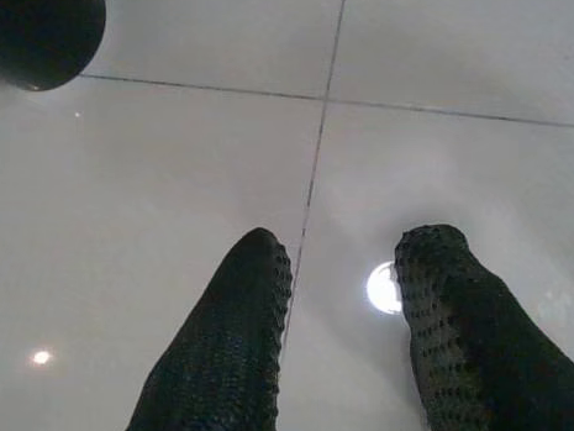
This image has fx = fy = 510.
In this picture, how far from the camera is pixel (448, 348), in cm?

7.1 centimetres.

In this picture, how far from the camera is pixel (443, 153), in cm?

58.1 centimetres.

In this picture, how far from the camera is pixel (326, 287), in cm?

60.2 centimetres.

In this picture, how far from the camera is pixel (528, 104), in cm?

56.1 centimetres.

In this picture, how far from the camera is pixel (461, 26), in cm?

58.6 centimetres.

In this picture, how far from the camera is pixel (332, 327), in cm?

59.6 centimetres.

